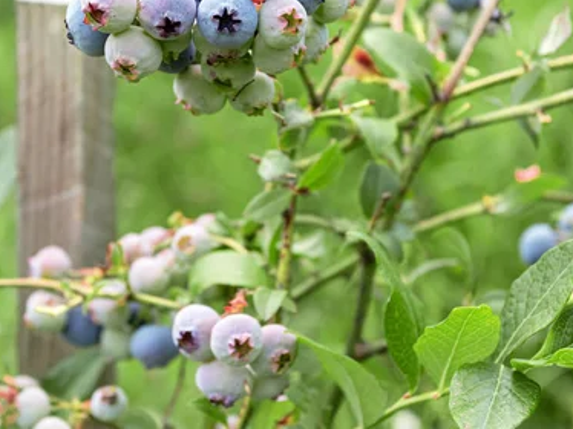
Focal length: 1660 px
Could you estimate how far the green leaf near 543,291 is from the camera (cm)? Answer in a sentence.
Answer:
The green leaf near 543,291 is at a depth of 41.2 cm.
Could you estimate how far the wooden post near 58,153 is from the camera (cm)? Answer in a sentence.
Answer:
The wooden post near 58,153 is at a depth of 61.6 cm.
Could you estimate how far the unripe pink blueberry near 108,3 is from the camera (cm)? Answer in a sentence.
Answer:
The unripe pink blueberry near 108,3 is at a depth of 38.9 cm.
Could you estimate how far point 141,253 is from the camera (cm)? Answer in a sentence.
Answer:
Point 141,253 is at a depth of 50.4 cm.
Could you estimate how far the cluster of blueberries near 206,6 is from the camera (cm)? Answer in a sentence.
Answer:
The cluster of blueberries near 206,6 is at a depth of 38.9 cm.
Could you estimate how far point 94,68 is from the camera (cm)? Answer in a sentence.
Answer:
Point 94,68 is at a depth of 61.2 cm.
